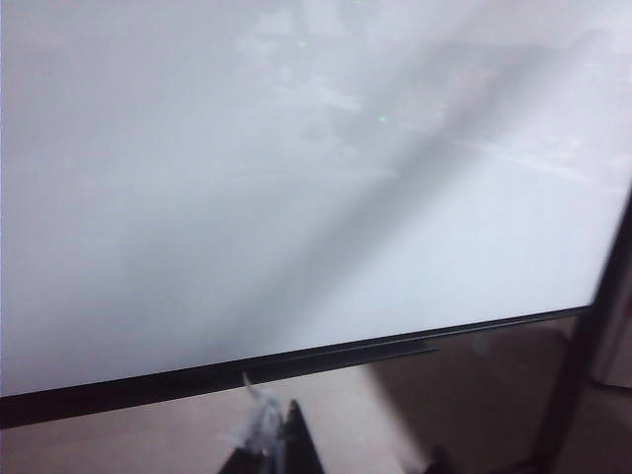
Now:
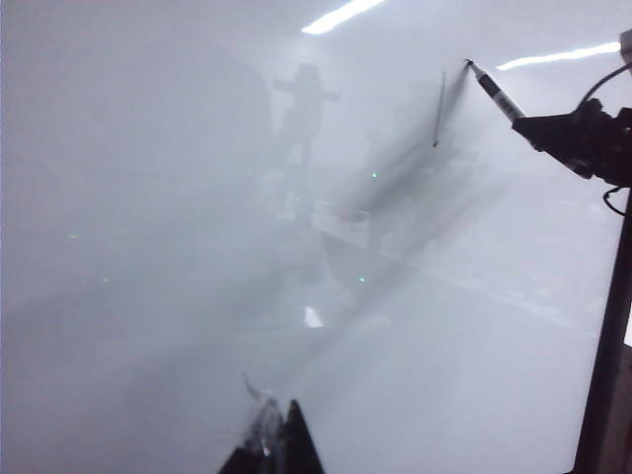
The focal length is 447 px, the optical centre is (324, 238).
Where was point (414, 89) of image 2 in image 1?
out of view
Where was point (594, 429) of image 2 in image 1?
[618, 257]
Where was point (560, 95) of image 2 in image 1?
out of view
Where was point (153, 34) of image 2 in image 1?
out of view
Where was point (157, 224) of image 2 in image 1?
out of view
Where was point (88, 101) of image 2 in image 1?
out of view
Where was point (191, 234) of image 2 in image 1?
out of view
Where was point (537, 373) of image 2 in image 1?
[568, 187]
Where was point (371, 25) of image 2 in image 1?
out of view
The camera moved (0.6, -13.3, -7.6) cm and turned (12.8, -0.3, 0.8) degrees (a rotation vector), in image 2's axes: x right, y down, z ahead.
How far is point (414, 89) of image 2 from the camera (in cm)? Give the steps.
Match in image 1: out of view, so can't triangulate
Depth by eye ≈ 45.5 cm
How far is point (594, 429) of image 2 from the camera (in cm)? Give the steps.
Match in image 1: (618, 257)
Lens distortion: small
Without the rotation = (618, 257) rotated by (-12.8, 0.3, -0.8) degrees = (633, 356)
Parallax in y = 356 - 429 = -73 px
Pixels from centre = 356 - 238 = 118 px
Depth = (focal length * move down - pixels from centre * move ahead) / parallax = (447 * (-13.3) - 118 * (-7.6)) / (-73) = (-5945.1 - (-896.8)) / (-73) = -5048.3 / (-73) = 69.2 cm
